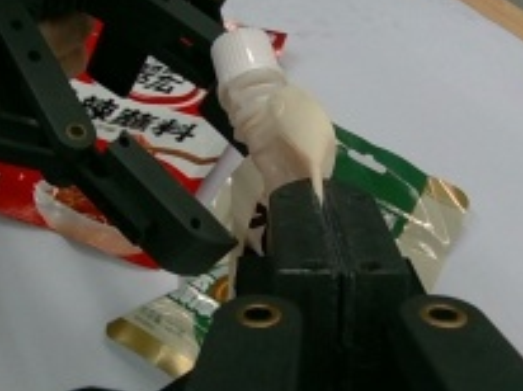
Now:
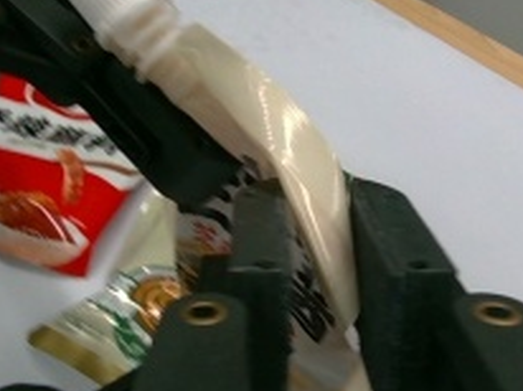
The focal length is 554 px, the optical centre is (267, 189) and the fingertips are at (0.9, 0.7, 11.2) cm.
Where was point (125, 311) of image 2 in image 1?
[205, 308]
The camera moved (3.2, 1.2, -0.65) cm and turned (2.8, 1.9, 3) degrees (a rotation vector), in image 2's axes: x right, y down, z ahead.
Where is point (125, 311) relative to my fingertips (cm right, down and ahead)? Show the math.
Same point in image 1: (205, 308)
Lens distortion: small
Corrected for the turn = (205, 308) rotated by (-2.8, -1.9, -3) degrees = (193, 341)
Parallax in x = 193 − 125 = 68 px
Pixels from centre = 193 − 267 = -74 px
Depth = (focal length × move right − pixels from centre × move ahead) / parallax = (554 × 3.2 − (-74) × (-0.65)) / 68 = (1772.8 − 48.1) / 68 = 1724.7 / 68 = 25.4 cm
Right of the camera = (x − centre x) × depth / focal length = (125 − 267) × 25.4 / 554 = -6.5 cm
Down from the camera = (y − centre y) × depth / focal length = (311 − 189) × 25.4 / 554 = 5.6 cm
Offset = (right, down, depth) − fingertips = (-6.5, 5.6, 25.4) − (0.9, 0.7, 11.2) = (-7.4, 4.9, 14.2) cm
Between the fingers? no
